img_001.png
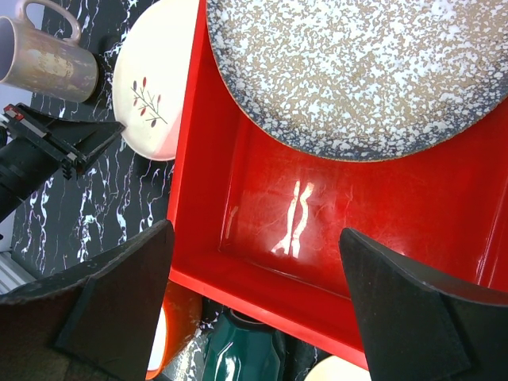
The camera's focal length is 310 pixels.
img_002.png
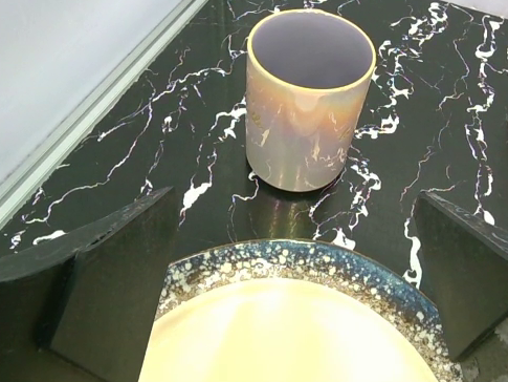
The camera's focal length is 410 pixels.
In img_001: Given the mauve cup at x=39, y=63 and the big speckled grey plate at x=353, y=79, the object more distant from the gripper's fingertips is the mauve cup.
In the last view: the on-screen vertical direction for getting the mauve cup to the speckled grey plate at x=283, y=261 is down
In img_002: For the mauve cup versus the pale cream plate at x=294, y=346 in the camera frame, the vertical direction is up.
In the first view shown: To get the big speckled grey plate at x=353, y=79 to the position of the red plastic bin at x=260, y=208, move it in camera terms 0.079 m left, 0.114 m down and 0.081 m forward.
